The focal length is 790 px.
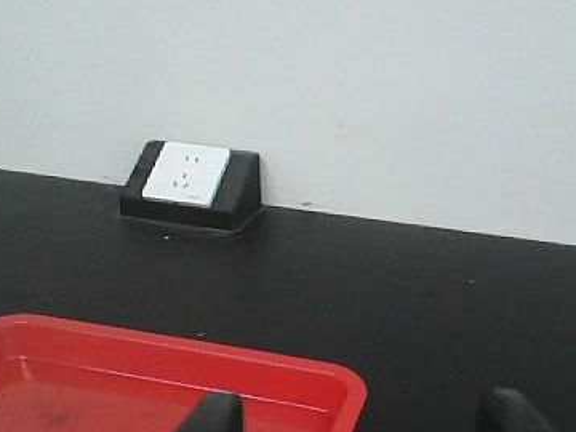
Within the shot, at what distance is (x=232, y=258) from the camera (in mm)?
863

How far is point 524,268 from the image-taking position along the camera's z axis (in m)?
0.838

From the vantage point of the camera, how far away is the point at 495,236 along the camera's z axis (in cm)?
91.7

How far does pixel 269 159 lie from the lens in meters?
0.982

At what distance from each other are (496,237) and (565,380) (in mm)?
289

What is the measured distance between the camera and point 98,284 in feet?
2.664

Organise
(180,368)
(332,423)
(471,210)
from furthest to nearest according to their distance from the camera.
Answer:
(471,210), (180,368), (332,423)

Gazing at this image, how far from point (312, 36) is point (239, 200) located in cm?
20.6

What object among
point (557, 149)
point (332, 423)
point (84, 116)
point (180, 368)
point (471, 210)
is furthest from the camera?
point (84, 116)

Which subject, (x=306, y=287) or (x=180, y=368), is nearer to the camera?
(x=180, y=368)

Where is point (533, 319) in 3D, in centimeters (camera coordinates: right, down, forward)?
(23.5, 9.9, 74.0)

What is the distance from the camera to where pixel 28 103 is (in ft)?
3.500

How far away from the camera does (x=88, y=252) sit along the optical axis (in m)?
0.881

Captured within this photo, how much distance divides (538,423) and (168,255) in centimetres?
78.7

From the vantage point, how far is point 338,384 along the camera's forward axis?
59.9 centimetres

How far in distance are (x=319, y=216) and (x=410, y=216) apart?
0.365 ft

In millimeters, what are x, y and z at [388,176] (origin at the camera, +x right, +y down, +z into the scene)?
(119, -47, 938)

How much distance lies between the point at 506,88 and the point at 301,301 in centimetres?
32.6

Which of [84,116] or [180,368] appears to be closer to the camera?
[180,368]

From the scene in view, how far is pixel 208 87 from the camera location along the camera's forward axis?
0.972m

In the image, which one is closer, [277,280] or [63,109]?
[277,280]

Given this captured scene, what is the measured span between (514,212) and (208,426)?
84.6cm

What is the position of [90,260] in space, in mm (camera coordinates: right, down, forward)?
(-208, 47, 861)
